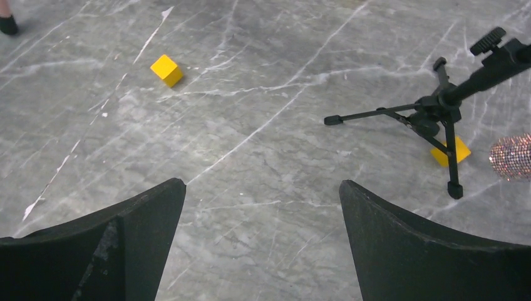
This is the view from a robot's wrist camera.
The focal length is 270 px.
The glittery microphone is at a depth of 0.209 metres.
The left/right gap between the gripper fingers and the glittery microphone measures 0.192 metres right.
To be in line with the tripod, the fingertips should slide 0.171 metres right.
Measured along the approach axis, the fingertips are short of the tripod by 0.086 metres.
